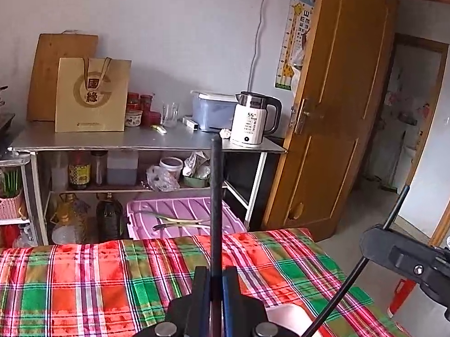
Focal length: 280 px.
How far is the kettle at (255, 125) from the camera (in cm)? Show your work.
Actual span ≈ 23.7 cm
Opposite edges: (252, 146), (260, 94)
Span in pixels = sqrt((260 - 252)^2 + (146 - 94)^2) = 53 px
Depth = focal length * actual span / span in pixels = 280 * 23.7 / 53 = 125.2 cm
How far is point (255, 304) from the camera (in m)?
0.094
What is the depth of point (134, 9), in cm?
111.8
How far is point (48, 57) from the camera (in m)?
1.029
